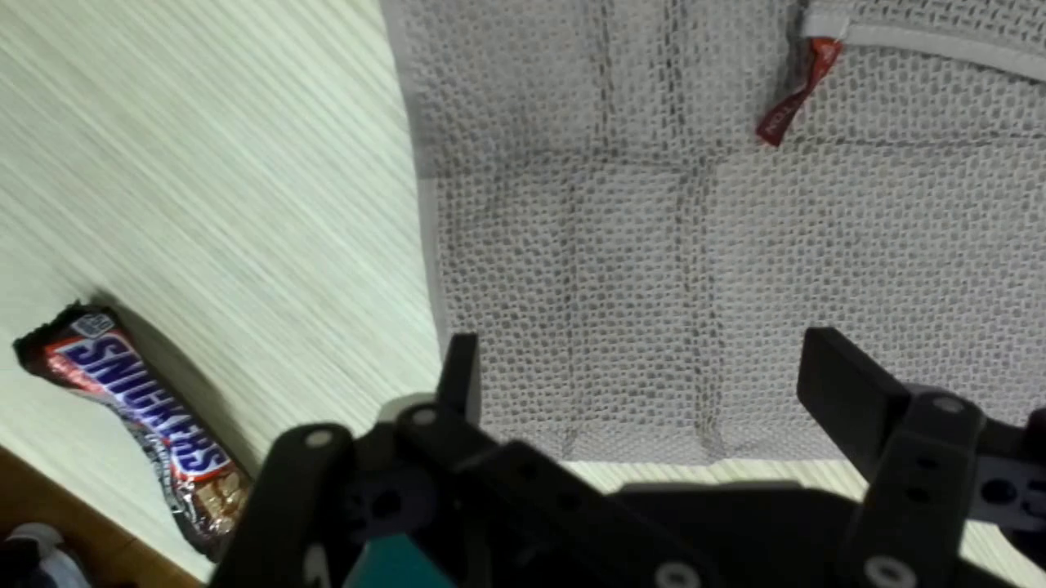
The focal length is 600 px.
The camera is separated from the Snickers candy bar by 9.2 inches.
